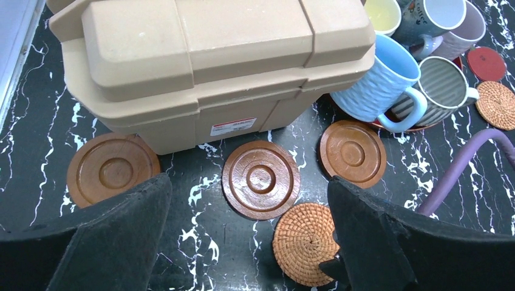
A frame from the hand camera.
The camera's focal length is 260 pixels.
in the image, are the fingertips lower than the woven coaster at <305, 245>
No
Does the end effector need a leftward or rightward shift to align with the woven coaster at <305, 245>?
Right
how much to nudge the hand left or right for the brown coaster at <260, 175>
Right: 0.013 m
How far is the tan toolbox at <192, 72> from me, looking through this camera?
~0.172 m
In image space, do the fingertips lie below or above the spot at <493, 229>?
Above
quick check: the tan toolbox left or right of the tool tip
Left
